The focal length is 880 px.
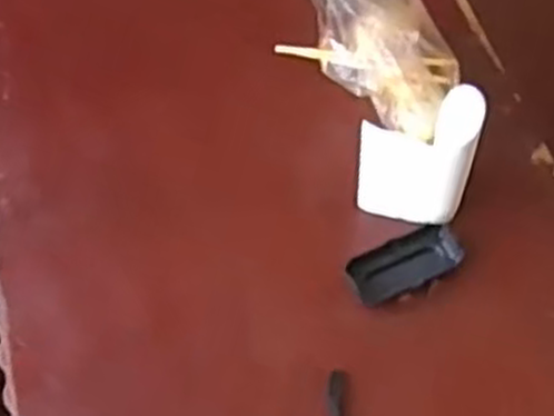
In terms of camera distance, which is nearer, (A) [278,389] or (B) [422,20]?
(A) [278,389]

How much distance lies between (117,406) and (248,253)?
188mm

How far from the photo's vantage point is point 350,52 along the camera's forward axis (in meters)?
0.892

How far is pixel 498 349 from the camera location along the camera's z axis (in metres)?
0.812

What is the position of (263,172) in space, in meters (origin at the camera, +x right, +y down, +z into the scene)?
(-0.014, -0.036, 0.897)

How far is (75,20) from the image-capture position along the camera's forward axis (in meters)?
1.019

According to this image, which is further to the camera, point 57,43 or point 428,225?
point 57,43

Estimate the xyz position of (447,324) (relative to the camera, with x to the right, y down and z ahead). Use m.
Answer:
(0.161, 0.110, 0.828)

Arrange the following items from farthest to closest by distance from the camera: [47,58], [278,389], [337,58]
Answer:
[47,58] → [337,58] → [278,389]

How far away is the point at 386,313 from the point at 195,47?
36.2cm

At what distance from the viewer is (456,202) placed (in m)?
0.856

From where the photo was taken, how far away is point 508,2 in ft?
6.238

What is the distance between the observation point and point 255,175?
0.897 m

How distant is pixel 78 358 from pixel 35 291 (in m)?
0.088

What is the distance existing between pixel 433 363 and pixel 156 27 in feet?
1.590

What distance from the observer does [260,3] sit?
0.988m

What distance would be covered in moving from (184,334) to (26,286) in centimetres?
17.1

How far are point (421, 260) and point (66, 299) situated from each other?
0.347 m

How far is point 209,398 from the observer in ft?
2.621

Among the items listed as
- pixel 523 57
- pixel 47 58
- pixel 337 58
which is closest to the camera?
pixel 337 58

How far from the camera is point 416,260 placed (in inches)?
33.29

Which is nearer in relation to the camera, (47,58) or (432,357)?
(432,357)

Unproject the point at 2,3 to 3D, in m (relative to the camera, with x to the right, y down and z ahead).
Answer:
(-0.323, -0.241, 1.039)
